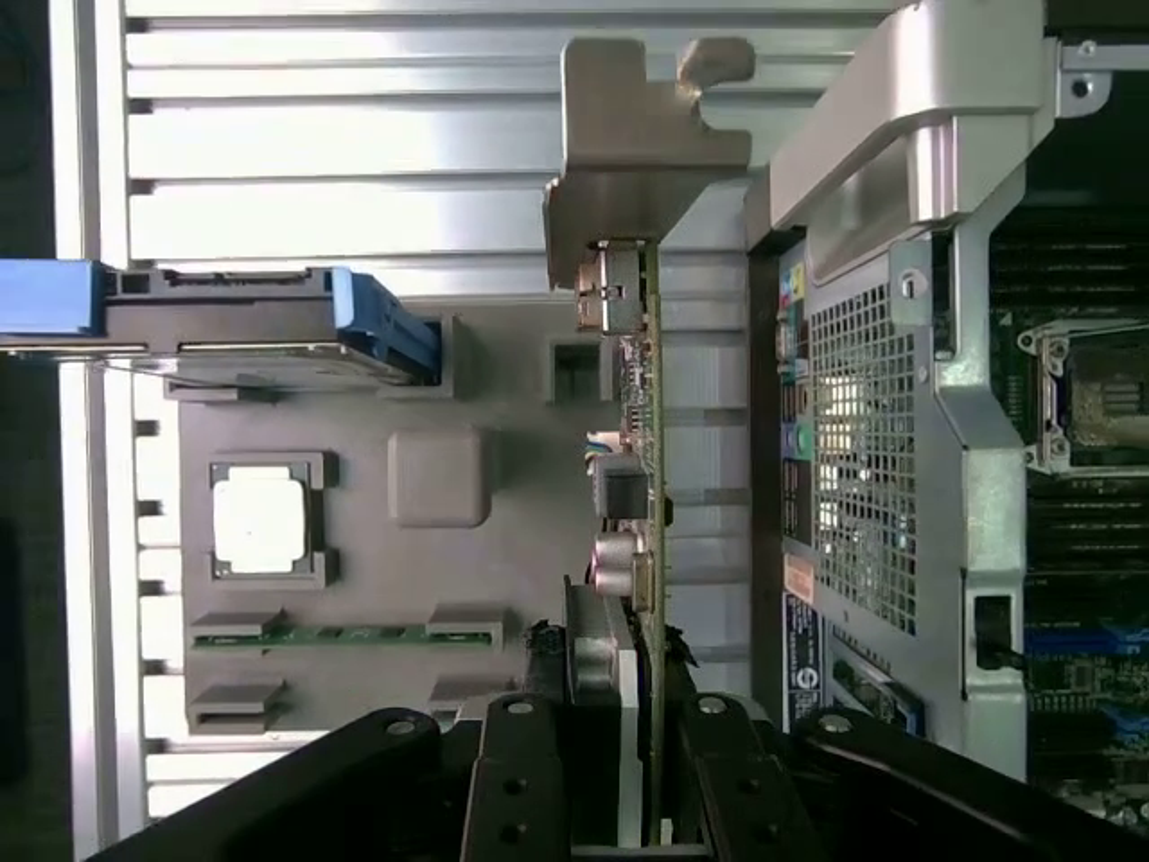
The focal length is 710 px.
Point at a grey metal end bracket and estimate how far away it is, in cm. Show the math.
Location: (640, 151)
Endpoints: (564, 163), (747, 163)
Apparent span = 747 - 564 = 183 px
Actual span ≈ 2.6 cm
Depth = focal length * actual span / apparent span = 710 * 2.6 / 183 = 10.1 cm
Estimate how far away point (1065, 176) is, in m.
0.297
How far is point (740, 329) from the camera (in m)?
0.354
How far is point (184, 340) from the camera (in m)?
0.196
